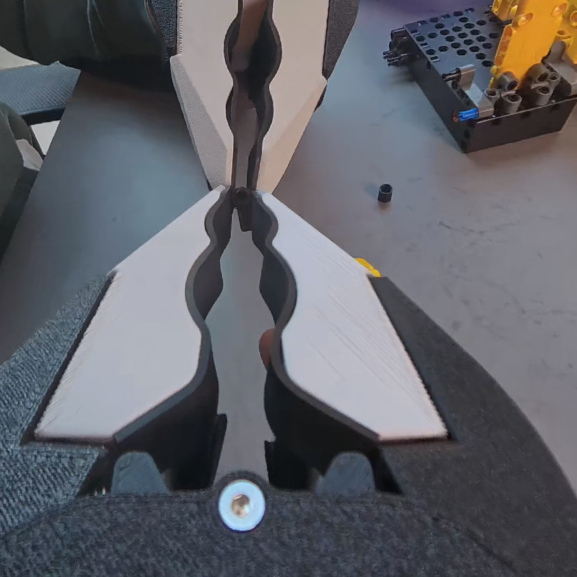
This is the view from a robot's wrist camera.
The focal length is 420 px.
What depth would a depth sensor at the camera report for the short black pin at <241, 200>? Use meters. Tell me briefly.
The short black pin at <241, 200> sits about 0.146 metres away.
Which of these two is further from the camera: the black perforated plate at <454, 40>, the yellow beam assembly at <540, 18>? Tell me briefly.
The more distant is the black perforated plate.
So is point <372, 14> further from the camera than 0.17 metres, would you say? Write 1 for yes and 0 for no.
1
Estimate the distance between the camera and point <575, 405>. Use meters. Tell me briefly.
The camera is 0.189 metres from point <575, 405>.
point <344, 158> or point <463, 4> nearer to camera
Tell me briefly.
That's point <344, 158>.
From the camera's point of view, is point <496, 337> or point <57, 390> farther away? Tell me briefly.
Point <496, 337>, I'd say.
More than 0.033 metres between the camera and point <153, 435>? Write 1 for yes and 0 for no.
1
